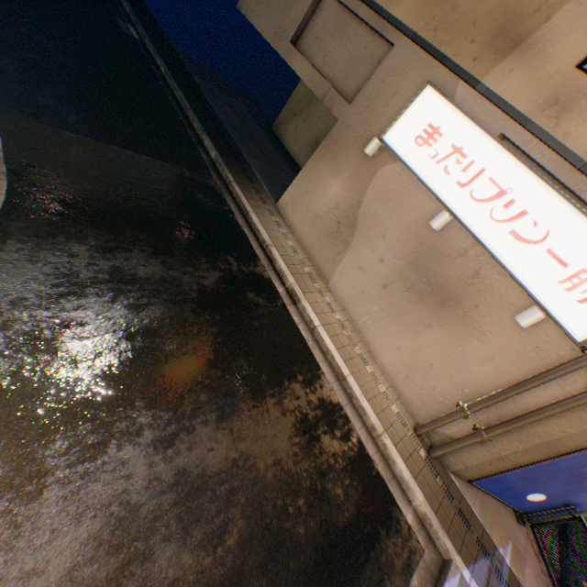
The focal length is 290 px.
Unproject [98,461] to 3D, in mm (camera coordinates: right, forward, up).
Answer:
(-2232, 3361, -1928)

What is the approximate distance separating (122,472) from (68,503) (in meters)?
0.53

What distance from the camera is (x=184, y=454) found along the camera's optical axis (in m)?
3.95

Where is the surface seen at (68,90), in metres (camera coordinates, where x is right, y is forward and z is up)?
(-5.67, 7.39, 5.12)

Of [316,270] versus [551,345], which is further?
[316,270]

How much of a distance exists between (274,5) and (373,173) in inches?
301

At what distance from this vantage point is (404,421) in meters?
7.16

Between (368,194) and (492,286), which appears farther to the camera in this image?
(368,194)

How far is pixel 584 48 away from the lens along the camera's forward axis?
17.4 feet

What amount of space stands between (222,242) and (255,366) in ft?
11.2

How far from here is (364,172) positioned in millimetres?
8172

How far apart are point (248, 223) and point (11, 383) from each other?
6.57 meters

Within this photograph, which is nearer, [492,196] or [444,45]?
[492,196]

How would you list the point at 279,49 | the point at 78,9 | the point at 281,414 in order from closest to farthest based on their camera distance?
the point at 281,414 < the point at 279,49 < the point at 78,9

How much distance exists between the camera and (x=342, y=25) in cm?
880

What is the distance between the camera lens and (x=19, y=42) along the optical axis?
24.2 feet

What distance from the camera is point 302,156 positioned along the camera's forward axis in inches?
600

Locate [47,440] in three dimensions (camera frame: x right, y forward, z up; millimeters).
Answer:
(-2691, 3207, -1609)

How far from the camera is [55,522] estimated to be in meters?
2.88

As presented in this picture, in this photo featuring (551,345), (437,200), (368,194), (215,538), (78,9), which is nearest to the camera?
(215,538)

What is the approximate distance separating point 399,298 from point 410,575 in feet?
17.7

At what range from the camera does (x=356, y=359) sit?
297 inches

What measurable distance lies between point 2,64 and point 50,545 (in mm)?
9272
